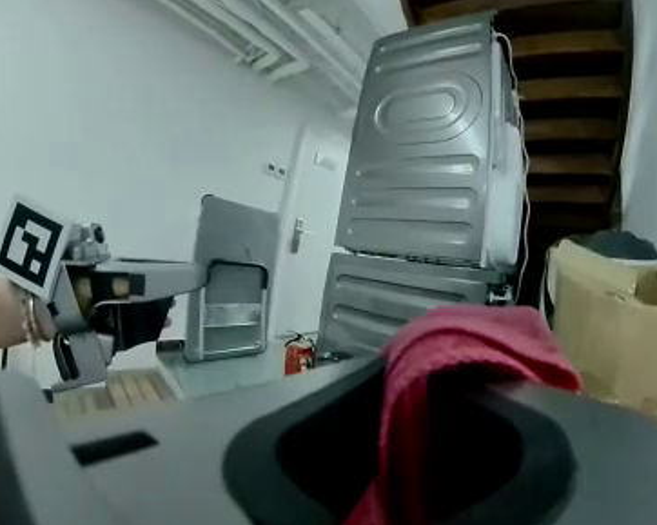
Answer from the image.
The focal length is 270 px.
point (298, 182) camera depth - 2.55 meters
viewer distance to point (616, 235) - 0.71 meters
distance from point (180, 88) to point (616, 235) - 2.68 meters
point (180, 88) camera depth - 1.70 meters
